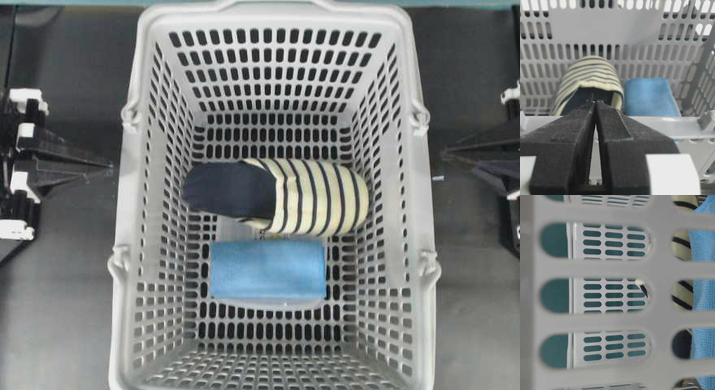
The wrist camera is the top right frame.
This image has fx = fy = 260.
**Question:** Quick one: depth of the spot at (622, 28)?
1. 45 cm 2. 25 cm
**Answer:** 1.

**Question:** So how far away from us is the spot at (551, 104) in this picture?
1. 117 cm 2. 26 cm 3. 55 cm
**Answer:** 3.

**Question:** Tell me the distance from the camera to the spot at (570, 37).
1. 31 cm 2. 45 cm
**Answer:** 2.

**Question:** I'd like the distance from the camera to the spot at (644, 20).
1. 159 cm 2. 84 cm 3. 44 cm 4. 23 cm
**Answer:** 3.

